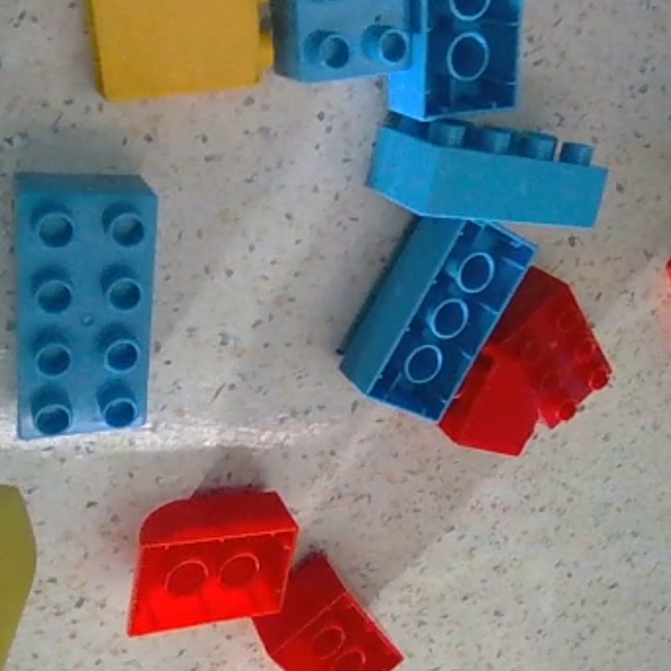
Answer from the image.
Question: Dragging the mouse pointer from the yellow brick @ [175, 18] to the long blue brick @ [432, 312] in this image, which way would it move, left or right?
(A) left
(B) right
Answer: B

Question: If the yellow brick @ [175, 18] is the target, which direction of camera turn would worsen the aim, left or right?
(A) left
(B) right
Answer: B

